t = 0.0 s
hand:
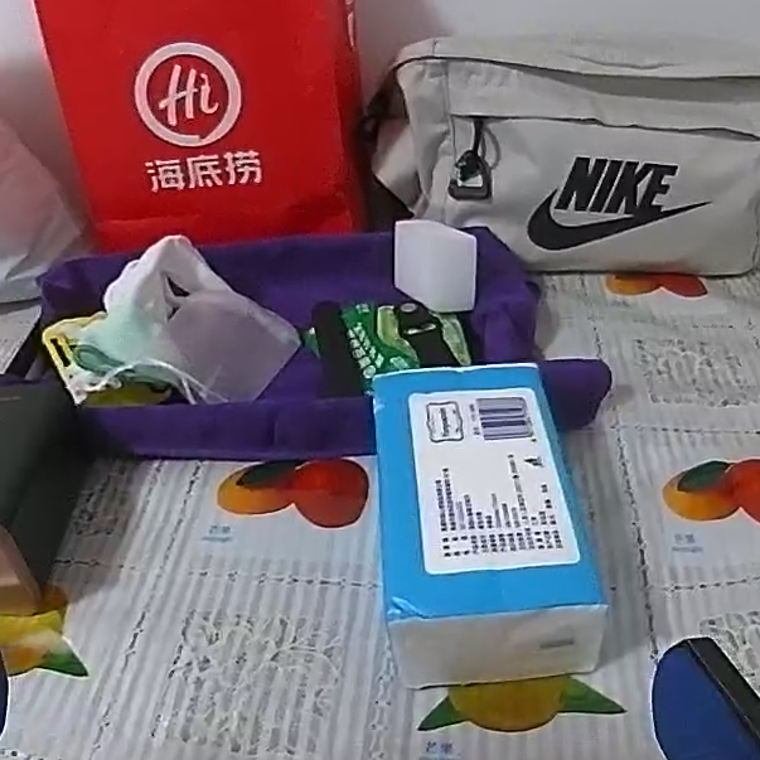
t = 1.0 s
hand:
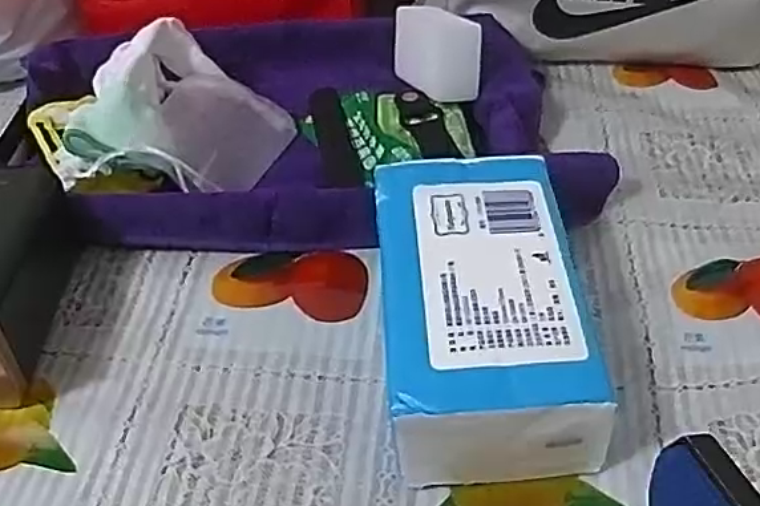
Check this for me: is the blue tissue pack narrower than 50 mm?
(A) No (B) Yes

(A)

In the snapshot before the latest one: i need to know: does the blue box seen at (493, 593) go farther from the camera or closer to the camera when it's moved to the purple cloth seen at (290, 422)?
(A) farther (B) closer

(A)

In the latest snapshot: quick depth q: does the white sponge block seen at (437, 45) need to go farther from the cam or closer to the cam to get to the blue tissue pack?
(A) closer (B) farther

(A)

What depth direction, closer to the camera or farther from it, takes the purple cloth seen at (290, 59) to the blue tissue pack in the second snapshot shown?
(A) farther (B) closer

(B)

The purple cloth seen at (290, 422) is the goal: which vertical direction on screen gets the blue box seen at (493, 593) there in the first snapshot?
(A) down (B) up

(B)

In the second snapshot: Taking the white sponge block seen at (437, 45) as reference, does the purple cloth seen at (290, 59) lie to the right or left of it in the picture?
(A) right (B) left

(B)

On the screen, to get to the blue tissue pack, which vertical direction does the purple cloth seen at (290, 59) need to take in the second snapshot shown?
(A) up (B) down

(B)

